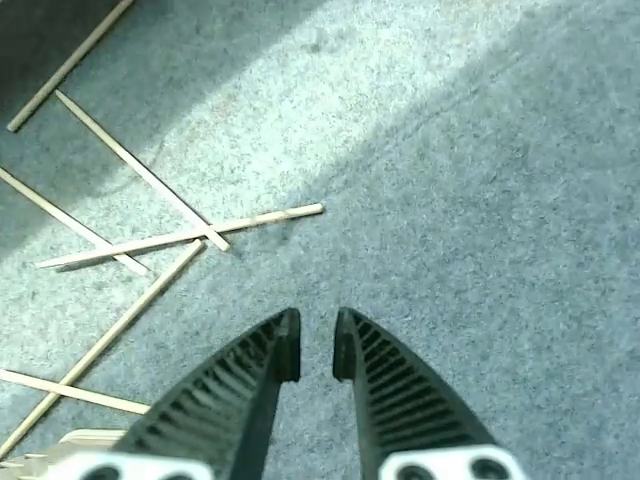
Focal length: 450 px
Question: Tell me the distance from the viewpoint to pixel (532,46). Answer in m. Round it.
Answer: 0.28 m.

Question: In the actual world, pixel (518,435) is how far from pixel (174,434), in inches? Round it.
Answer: 8 in.

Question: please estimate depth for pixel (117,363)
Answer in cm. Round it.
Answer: 29 cm.

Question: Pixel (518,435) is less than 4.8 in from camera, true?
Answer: No.

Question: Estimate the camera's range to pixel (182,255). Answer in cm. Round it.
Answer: 29 cm.

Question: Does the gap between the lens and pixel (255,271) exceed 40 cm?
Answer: No.

